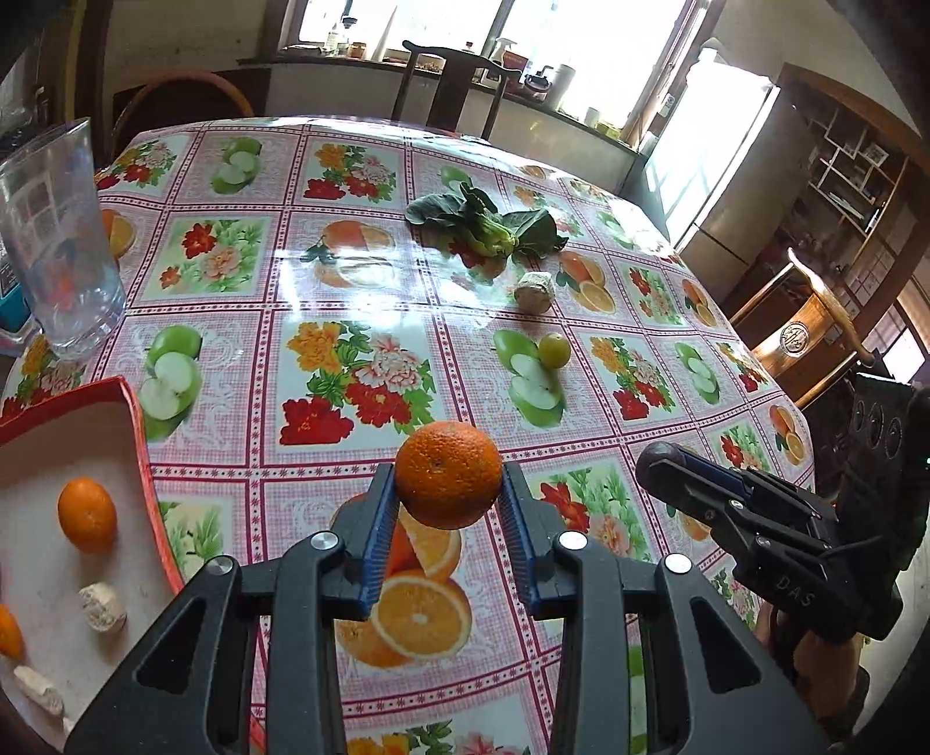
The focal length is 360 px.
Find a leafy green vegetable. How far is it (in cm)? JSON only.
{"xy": [492, 234], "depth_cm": 31.1}
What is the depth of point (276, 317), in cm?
22.2
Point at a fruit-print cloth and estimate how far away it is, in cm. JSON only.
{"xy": [347, 329], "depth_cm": 23.3}
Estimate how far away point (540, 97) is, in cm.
118.9
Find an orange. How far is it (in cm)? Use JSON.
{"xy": [447, 467], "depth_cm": 10.5}
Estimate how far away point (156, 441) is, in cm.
14.7
